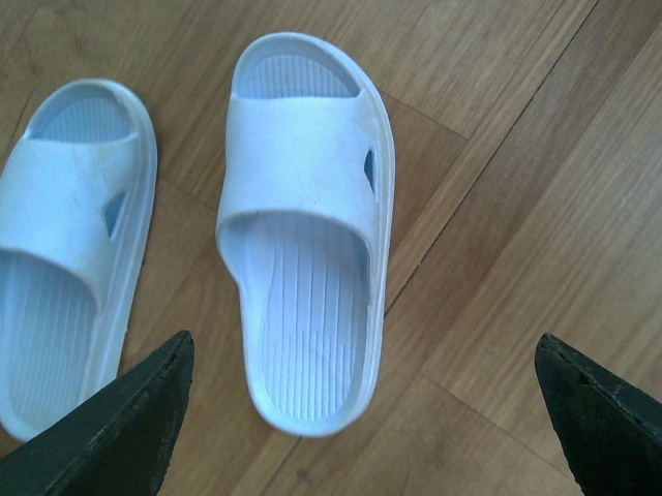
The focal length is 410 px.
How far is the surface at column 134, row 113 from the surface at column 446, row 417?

27.0 cm.

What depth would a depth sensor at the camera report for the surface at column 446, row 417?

24.5 cm.

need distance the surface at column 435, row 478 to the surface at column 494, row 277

12.6 cm.

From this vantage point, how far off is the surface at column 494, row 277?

24.5 cm.

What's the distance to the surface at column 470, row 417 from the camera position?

24.4 cm.

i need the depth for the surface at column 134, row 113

26.0 cm.

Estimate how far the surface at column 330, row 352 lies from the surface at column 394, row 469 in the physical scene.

8.2 cm.

